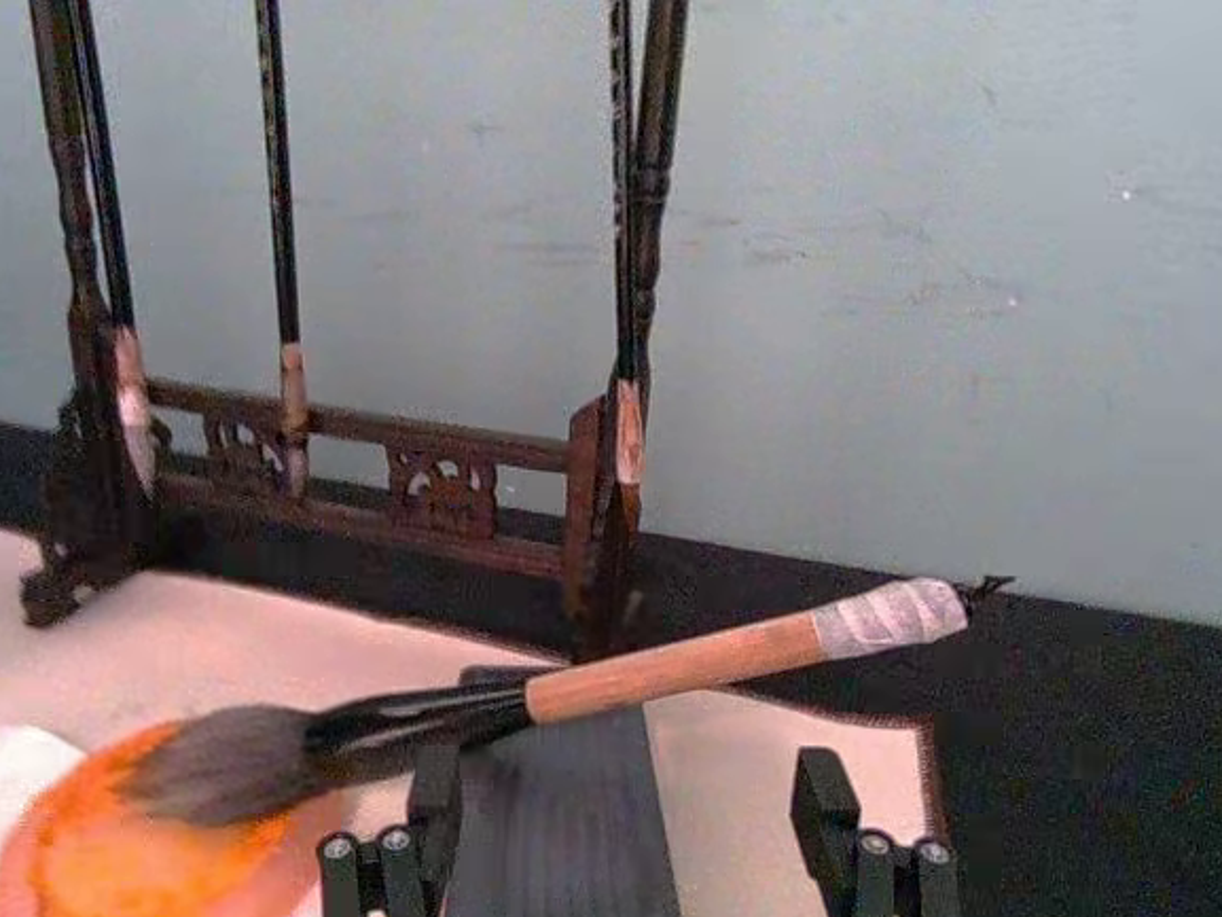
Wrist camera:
Checking: how far is the handle at (913, 613) from my camera right now in mm? Roughly is fine. Write numbers in words.
One hundred ninety-four millimetres.
how wide is the handle at (913, 613), more than 30 millimetres? Reply YES or NO.
NO.
How long is the handle at (913, 613) in mm? Roughly is fine. Write numbers in words.
One hundred eleven millimetres.
